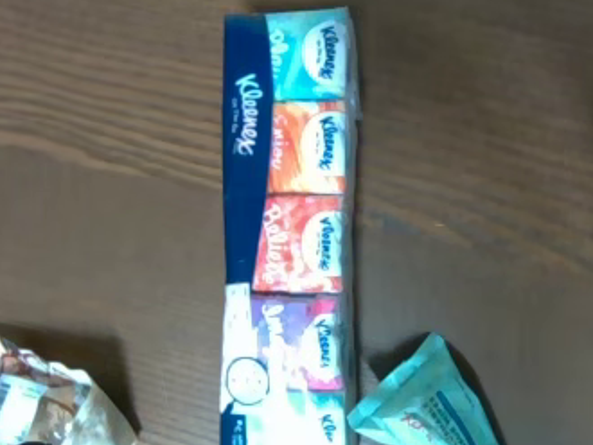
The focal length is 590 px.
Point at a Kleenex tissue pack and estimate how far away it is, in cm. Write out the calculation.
Pixel: (288, 72)
Edge pixels: (224, 243), (348, 244)
Apparent size = √((348 - 224)² + (244 - 243)²) = 124 px
Actual size ≈ 7.0 cm
Depth = focal length · actual size / apparent size = 590 · 7.0 / 124 = 33.3 cm
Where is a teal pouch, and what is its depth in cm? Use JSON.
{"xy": [419, 415], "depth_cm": 32.8}
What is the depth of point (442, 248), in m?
0.380
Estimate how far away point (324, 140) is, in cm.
32.8
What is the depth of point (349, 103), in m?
0.332
